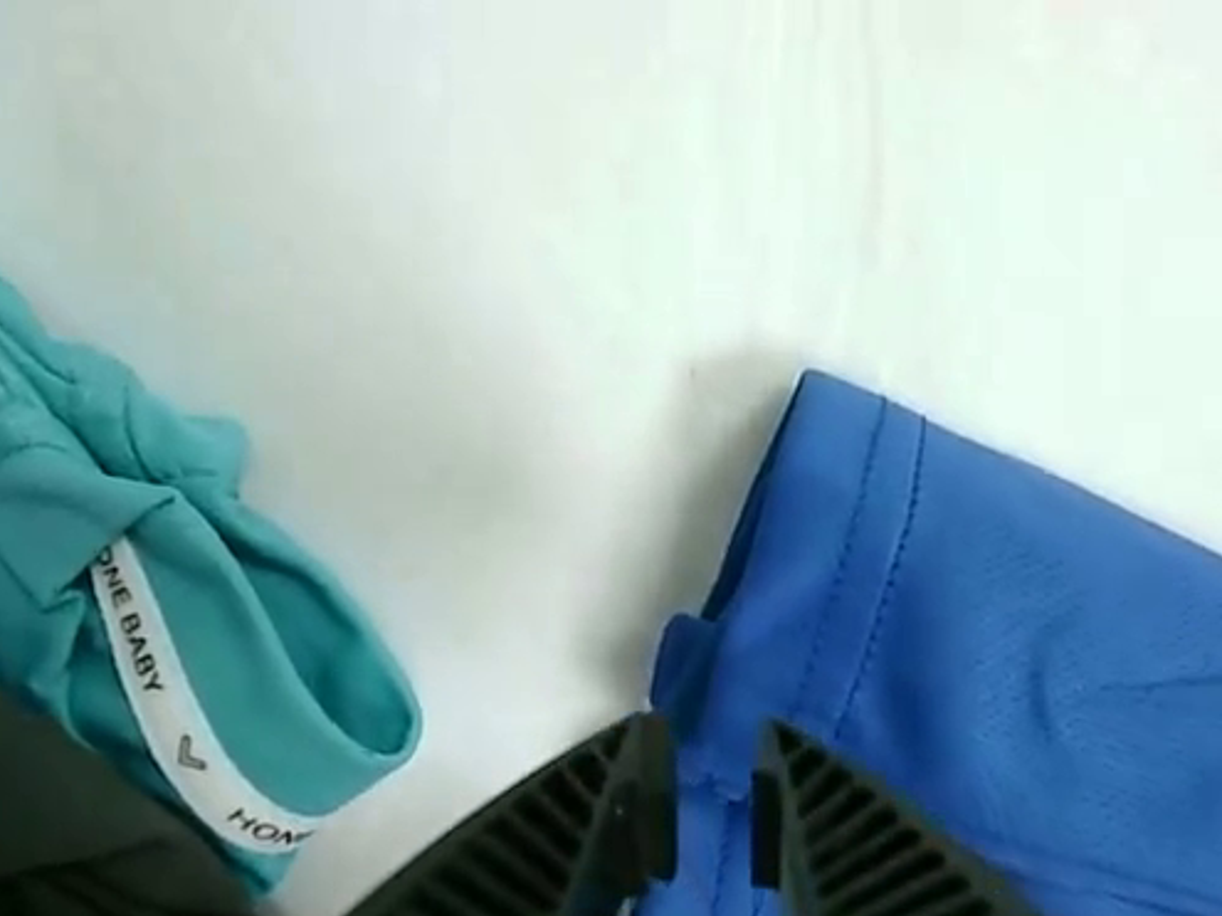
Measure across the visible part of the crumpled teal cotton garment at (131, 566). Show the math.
Real size ≈ 4.9 cm
Edges: (33, 704), (234, 423)
Size in pixels = √((234 - 33)² + (704 - 423)²) = 345 px
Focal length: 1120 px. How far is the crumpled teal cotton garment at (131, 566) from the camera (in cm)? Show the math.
Distance = focal length × real size / size in pixels = 1120 × 4.9 / 345 = 15.9 cm
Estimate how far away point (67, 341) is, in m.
0.17
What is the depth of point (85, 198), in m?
0.17
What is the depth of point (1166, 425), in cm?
16.1
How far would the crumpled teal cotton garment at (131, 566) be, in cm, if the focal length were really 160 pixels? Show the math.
Distance = focal length × real size / size in pixels = 160 × 4.9 / 345 = 2.3 cm
